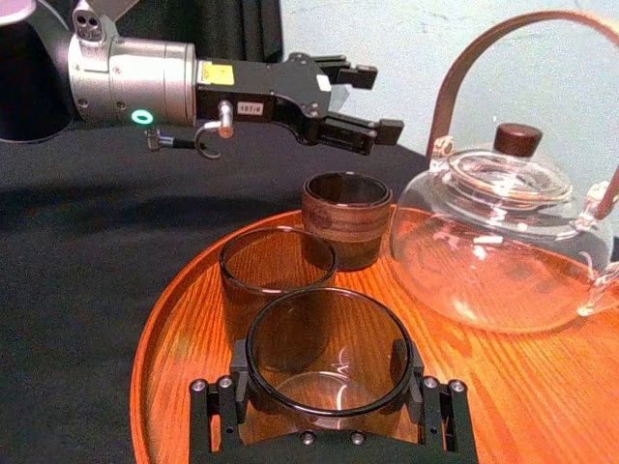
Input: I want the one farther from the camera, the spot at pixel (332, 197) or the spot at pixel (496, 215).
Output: the spot at pixel (332, 197)
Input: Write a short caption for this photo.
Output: Robot grippers work around a tea set on a wooden tray.
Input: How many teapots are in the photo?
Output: There is one teapot.
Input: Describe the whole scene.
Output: A round wooden tray holds dark see-through cups and a clear glass teapot with a curved handle. A gripper at the bottom of the view is around one of the cups, and a silver and black robot arm reaches in from the left. Behind them are a black cloth and a pale wall.
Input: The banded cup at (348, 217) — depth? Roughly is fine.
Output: Roughly 29 centimeters.
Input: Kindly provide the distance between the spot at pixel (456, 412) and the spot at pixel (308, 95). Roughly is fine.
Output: The distance is about 23 centimeters.
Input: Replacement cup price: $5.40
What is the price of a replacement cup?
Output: A replacement cup costs $5.40.
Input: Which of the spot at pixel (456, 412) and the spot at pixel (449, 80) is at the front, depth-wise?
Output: Looks like the spot at pixel (456, 412).
